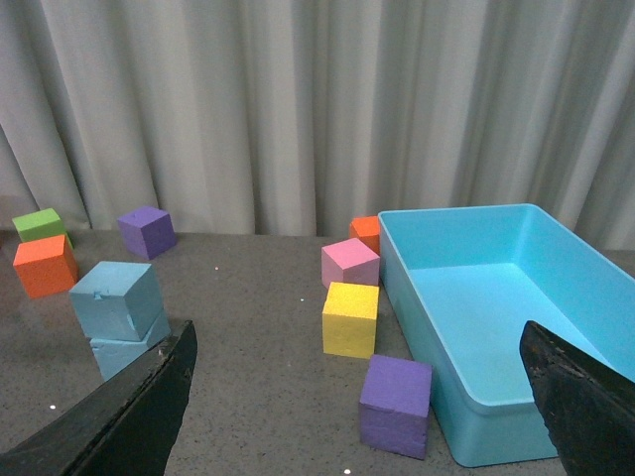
How far into the scene is pixel column 84, row 106, counting from the camera, in cm? -> Around 58.7 cm
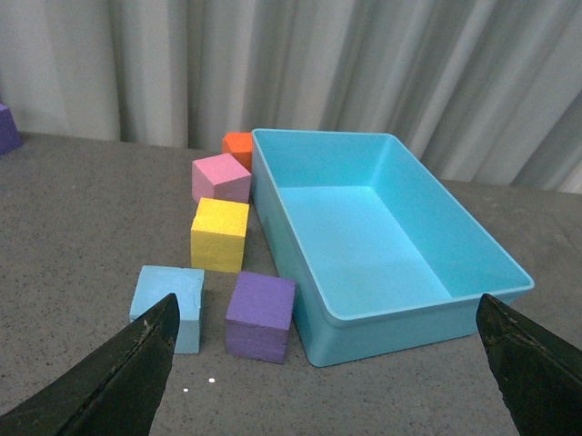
How far into the scene is pixel column 205, row 223, counting from the camera, in cm? -> Around 39.4 cm
